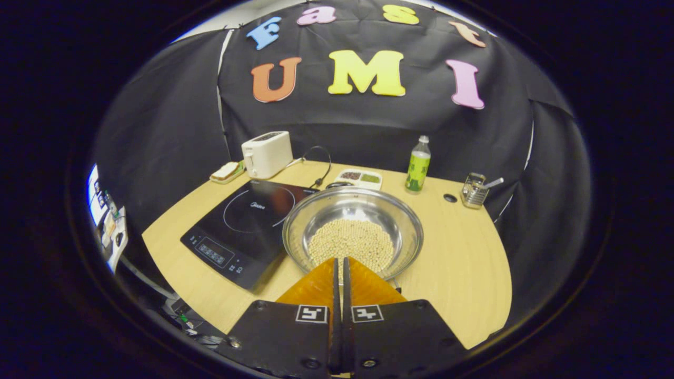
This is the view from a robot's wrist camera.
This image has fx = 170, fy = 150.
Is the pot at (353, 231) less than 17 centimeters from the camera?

No.

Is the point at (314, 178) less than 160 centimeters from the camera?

Yes.

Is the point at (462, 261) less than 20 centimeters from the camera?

No.

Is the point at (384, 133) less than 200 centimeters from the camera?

Yes.

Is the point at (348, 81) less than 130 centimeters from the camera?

Yes.

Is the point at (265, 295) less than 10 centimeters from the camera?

No.

